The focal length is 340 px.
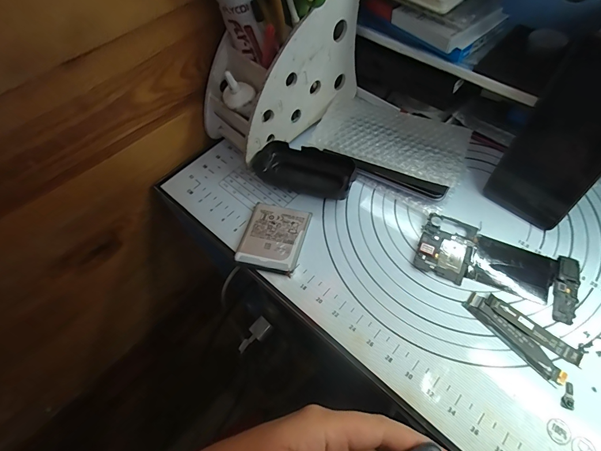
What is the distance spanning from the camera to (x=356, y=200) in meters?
0.37

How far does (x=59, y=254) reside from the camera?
376 mm

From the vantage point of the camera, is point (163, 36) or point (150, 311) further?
point (150, 311)

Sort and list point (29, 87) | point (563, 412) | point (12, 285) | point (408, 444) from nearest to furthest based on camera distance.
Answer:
1. point (408, 444)
2. point (563, 412)
3. point (29, 87)
4. point (12, 285)

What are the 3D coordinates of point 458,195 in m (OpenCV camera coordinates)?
(0.171, -0.032, 0.349)

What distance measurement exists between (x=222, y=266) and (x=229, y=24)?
1.266 feet

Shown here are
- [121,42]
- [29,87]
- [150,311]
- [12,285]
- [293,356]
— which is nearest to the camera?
[29,87]

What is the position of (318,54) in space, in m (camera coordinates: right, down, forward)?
(0.021, -0.180, 0.357)

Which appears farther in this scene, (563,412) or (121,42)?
(121,42)

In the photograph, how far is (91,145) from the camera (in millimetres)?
336

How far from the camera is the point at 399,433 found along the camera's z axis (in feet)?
0.70

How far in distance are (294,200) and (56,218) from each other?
0.23 metres

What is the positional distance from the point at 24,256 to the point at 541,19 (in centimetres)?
56.1

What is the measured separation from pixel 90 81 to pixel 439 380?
1.255ft

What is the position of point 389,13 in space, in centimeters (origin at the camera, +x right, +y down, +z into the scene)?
(9.4, -21.9, 34.2)

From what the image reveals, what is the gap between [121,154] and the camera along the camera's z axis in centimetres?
36.3

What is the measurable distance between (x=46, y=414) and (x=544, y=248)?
2.172 ft

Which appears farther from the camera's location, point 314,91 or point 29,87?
point 314,91

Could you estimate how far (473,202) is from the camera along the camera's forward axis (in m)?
0.34

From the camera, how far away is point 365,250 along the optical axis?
337mm

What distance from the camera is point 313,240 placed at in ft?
1.13

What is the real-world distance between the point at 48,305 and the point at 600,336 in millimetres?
548

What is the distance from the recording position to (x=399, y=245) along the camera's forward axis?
0.33 m
